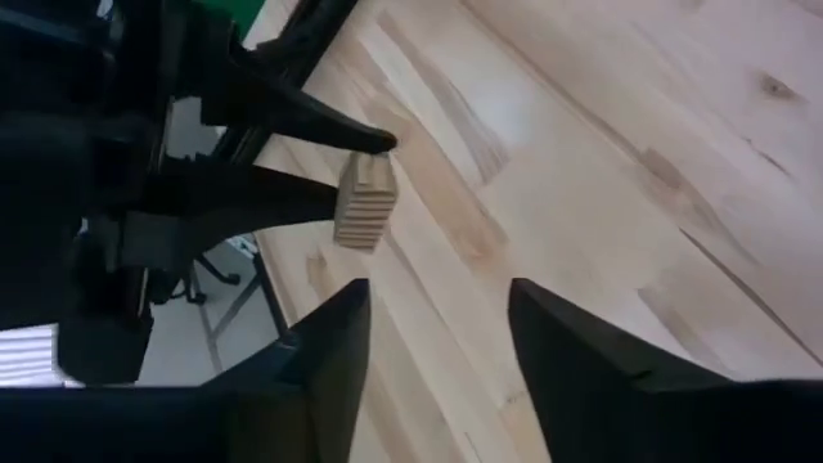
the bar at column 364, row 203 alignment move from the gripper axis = 2.8 cm left / 0.8 cm up
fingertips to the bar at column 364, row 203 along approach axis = 6.1 cm
